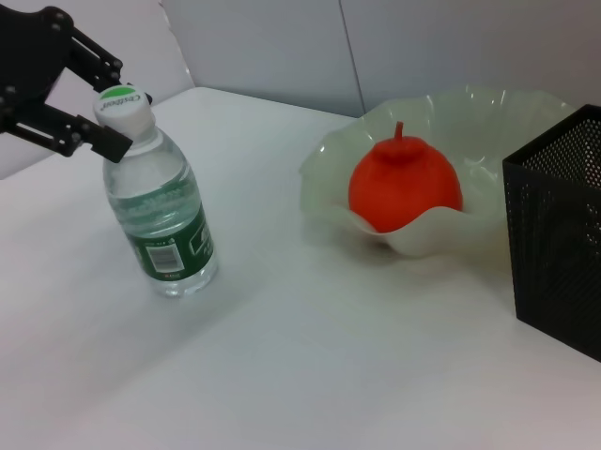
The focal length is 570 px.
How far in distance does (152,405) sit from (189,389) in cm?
2.5

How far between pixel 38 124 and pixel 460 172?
0.334 metres

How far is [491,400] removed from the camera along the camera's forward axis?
12.04 inches

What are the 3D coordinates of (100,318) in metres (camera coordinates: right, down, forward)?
(-0.170, 0.075, 0.471)

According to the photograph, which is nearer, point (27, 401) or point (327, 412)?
point (327, 412)

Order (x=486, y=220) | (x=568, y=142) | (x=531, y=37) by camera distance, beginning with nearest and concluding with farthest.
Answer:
1. (x=568, y=142)
2. (x=486, y=220)
3. (x=531, y=37)

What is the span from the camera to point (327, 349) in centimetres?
37.0

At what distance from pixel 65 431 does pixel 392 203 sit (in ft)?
0.881

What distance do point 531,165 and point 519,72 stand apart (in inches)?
9.35

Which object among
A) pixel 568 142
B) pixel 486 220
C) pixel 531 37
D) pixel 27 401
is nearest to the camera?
pixel 568 142

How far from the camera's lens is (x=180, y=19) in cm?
88.9

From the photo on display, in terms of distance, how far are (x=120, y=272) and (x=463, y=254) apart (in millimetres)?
307

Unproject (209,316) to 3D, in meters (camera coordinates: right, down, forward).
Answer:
(-0.074, 0.068, 0.433)

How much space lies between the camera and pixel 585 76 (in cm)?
45.9

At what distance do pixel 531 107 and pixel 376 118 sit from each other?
0.130 metres

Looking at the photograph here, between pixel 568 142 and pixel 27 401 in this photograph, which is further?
pixel 27 401

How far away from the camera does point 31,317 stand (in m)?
0.501

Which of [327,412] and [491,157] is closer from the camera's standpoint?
[327,412]

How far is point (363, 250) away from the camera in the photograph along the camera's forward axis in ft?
1.468

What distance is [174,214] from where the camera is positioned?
383 mm

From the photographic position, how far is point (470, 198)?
46.4 cm

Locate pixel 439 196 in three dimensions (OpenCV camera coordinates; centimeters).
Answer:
(9.5, -2.2, 40.9)

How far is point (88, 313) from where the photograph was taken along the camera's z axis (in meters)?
0.482
